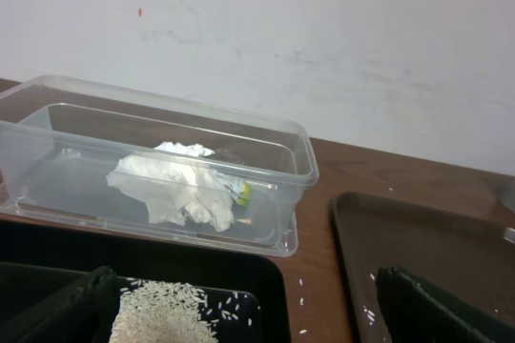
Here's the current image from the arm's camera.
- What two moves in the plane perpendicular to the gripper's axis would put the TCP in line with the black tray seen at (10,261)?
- Left 20.5 cm, then down 11.4 cm.
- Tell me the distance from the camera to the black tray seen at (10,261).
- 26.6 cm.
